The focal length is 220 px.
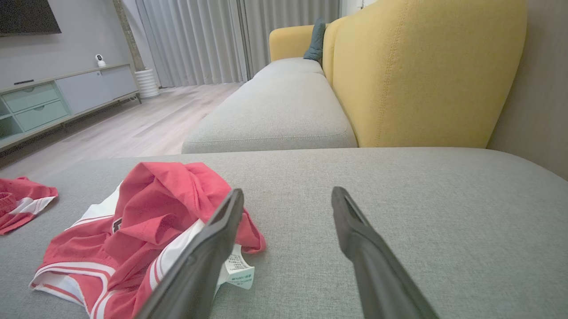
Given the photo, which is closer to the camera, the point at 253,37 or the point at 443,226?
the point at 443,226

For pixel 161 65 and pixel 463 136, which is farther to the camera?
pixel 161 65

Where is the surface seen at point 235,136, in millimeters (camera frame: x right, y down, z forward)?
(-149, -124, 662)

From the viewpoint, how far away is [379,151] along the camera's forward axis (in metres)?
0.441

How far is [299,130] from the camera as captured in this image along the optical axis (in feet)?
2.137

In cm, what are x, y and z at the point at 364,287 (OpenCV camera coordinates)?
(2.6, 3.5, 6.9)

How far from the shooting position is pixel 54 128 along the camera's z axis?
211.8 centimetres

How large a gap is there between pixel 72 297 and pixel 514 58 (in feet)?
2.731

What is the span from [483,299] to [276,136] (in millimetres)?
554

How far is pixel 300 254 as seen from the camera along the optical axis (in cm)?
23.9

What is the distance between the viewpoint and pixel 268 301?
7.95 inches

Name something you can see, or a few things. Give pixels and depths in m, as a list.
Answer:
- garment (133, 231): 0.206 m

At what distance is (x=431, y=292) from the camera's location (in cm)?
19.6

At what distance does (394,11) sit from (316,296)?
0.575 meters

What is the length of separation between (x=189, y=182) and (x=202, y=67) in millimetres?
3990

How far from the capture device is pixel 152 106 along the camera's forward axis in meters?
2.633

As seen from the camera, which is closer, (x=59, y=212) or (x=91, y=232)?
(x=91, y=232)

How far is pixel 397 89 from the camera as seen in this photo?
1.627 feet
